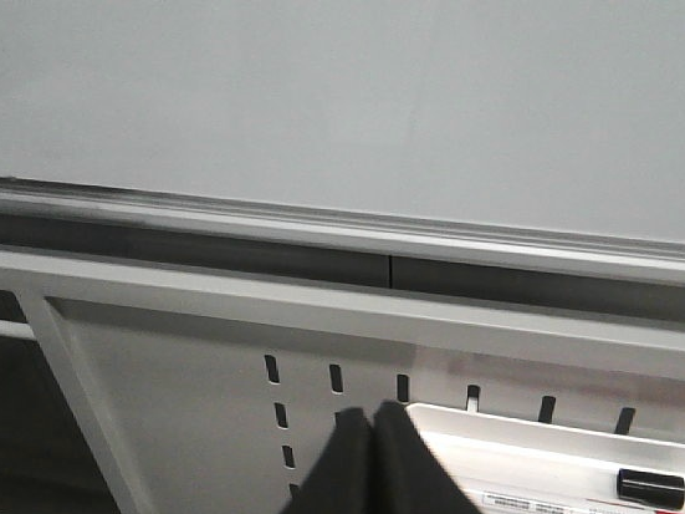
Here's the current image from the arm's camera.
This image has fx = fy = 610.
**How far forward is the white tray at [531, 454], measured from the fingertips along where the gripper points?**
about 188 mm

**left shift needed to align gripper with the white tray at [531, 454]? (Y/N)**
N

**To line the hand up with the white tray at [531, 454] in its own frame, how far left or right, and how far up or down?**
right 89 mm and down 138 mm

